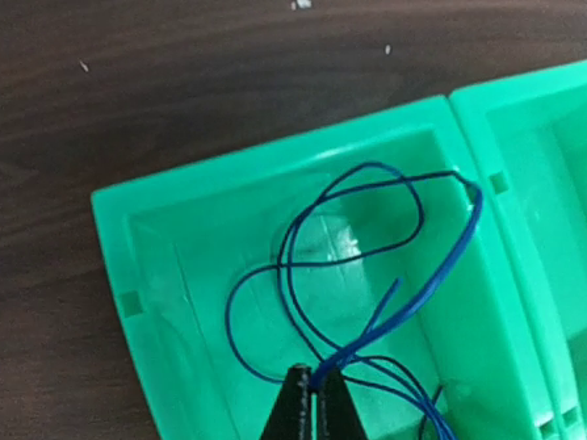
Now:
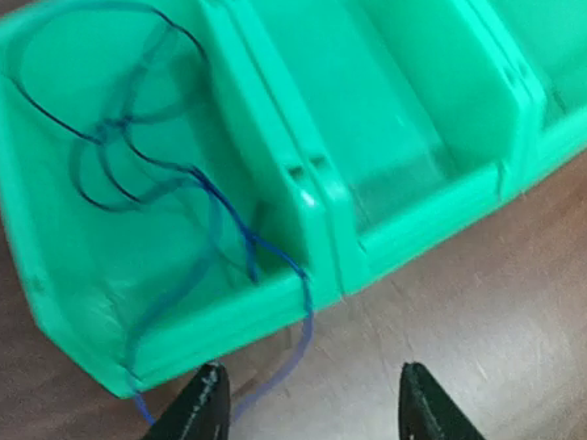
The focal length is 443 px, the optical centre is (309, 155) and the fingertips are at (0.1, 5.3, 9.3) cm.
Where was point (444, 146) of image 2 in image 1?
out of view
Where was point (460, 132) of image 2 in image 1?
out of view
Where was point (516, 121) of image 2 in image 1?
out of view
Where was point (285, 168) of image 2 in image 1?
[538, 424]
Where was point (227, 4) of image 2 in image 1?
[491, 196]
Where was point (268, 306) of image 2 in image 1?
out of view
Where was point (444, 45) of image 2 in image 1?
out of view
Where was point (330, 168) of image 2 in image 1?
[577, 421]
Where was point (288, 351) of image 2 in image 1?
out of view
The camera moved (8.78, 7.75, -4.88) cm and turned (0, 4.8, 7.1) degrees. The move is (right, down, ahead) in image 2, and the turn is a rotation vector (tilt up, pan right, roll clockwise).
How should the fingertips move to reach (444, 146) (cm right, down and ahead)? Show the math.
Same point in image 1: out of view, so can't triangulate
Depth by eye ≈ 27.4 cm
Right of the camera ≈ 8.6 cm
Down from the camera ≈ -0.6 cm
From the fingertips = (right, down, depth) - fingertips = (8.6, -0.6, 27.4) - (0.1, 5.3, 9.3) = (8.5, -5.9, 18.1) cm
If I closed now, would that point be between the fingertips? no
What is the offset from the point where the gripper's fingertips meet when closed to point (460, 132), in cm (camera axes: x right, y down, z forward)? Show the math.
Same point in image 1: out of view, so can't triangulate
Depth by eye ≈ 25.6 cm
Right of the camera ≈ 9.1 cm
Down from the camera ≈ -1.4 cm
From the fingertips = (right, down, depth) - fingertips = (9.1, -1.4, 25.6) - (0.1, 5.3, 9.3) = (9.0, -6.7, 16.3) cm
If I closed now, would that point be between the fingertips? no
